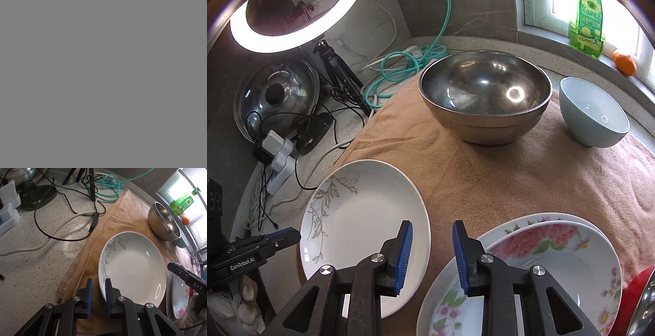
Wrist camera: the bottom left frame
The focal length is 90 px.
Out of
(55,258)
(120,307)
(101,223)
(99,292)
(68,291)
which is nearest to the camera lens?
(120,307)

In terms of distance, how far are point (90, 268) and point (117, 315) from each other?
10.2 centimetres

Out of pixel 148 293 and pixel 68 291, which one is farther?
pixel 148 293

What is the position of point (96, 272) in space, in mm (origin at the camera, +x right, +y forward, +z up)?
(-12, 161, -37)

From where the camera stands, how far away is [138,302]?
0.536 ft

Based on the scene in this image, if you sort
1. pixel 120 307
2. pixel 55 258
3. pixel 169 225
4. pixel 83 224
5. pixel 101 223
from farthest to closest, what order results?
pixel 169 225 > pixel 83 224 > pixel 101 223 > pixel 55 258 > pixel 120 307

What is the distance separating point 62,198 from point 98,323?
13.85 inches

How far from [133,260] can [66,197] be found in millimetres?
277

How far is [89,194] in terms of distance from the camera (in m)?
0.289

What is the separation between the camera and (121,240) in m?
0.188

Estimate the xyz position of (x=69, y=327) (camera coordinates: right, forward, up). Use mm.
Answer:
(-21, 42, -49)

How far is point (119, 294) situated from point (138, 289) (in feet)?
0.373

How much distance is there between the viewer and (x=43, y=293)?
0.136 metres

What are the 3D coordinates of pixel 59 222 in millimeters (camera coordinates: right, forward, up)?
(-109, 205, 74)

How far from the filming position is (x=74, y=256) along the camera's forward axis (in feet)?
0.617

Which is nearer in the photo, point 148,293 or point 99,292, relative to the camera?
point 99,292

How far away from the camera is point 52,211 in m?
0.210

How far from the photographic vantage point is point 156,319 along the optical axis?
5.0 cm

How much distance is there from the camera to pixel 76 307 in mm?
67

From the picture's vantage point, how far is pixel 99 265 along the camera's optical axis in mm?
134

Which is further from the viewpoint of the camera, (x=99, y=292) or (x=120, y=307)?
(x=99, y=292)

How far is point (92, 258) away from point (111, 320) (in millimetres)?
131

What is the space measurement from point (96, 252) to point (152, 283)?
153 mm
